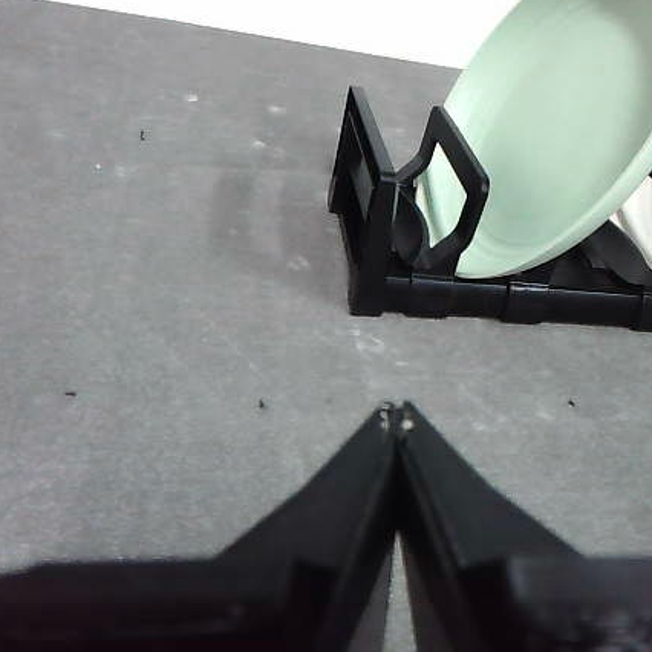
### vertical gripper-frame offset to the pale mint-green plate at (565, 104)? Report lengths in millimetres. Leave out the unit. Positive means up.
30

### What's the lateral misalignment of the pale mint-green plate at (565, 104) relative to the jaws? Report lengths in millimetres. Leave out the unit. Positive means right.
94

### You're trying to reach the rack at (600, 283). Move left or right?
right

### Determine the axial distance between the fingertips and the rack at (600, 283). Report lengths in millimetres. Leave out the unit.
281

### Is the pale mint-green plate at (565, 104) still farther away than 200 mm along the line the tool tip is pointing?
Yes.

